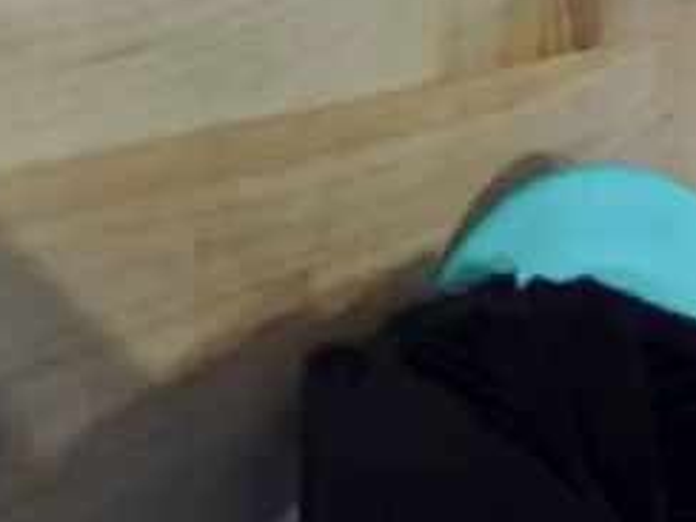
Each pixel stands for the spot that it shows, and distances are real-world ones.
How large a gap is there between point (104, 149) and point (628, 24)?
175 mm

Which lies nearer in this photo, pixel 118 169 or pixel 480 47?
pixel 118 169

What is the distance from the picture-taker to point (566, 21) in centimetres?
23.1

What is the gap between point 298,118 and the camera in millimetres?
157

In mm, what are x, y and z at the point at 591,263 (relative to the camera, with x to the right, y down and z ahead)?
(47, 0, 204)

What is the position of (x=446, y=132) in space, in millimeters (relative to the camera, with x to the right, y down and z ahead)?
(18, -24, 196)

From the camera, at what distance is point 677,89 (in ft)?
0.984

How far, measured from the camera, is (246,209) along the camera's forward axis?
0.495 ft

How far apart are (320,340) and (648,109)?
0.493 feet

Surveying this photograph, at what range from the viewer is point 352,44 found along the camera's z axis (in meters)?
0.165

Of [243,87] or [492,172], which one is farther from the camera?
[492,172]

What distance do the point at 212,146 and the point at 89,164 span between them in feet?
0.073

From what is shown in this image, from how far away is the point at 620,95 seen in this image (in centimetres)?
26.5

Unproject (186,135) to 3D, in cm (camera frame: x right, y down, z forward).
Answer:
(-2.2, -1.7, 13.8)

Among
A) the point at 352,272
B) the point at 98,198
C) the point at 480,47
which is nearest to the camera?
the point at 98,198

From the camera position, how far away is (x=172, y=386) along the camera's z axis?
14.5 cm

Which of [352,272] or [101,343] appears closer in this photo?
[101,343]

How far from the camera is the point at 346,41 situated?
164 mm

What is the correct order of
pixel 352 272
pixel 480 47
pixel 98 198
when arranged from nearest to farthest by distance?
pixel 98 198 < pixel 352 272 < pixel 480 47

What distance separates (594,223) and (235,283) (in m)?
0.083

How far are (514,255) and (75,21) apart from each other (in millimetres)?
109

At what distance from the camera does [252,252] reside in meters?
0.154

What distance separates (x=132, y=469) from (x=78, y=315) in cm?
2.6
